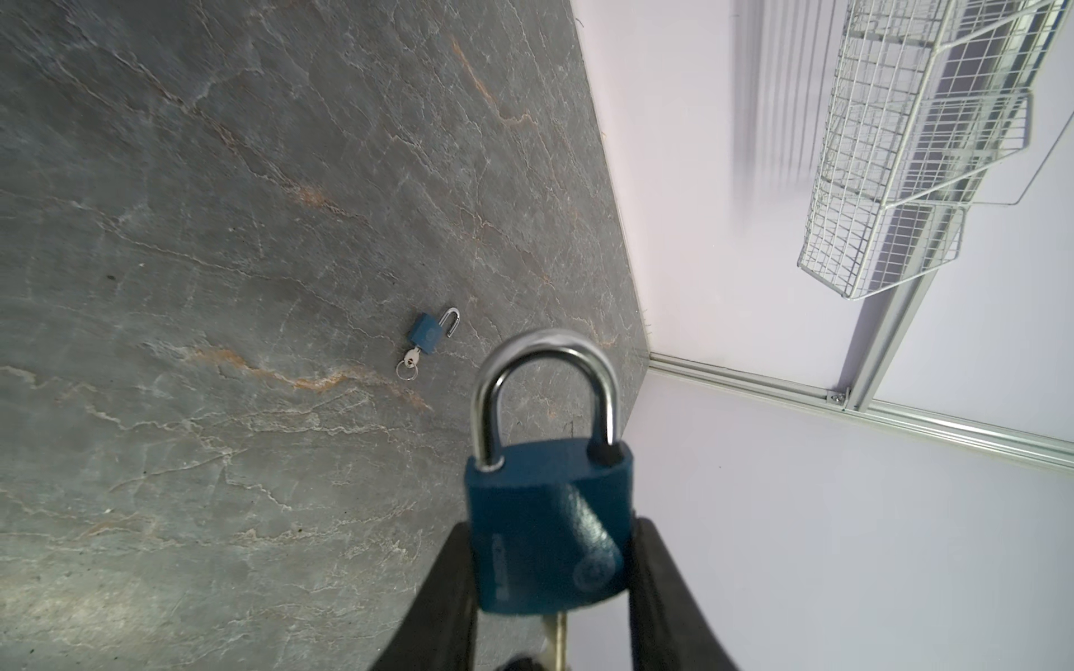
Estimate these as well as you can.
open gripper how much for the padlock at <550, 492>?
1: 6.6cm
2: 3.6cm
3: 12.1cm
2: 3.6cm

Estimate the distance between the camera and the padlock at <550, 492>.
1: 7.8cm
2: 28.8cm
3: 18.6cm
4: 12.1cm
1: 7.8cm

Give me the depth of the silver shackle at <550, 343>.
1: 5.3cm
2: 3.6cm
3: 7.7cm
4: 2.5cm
3: 7.7cm

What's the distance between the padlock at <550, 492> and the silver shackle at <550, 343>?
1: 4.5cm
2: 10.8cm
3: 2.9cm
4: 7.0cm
3: 2.9cm

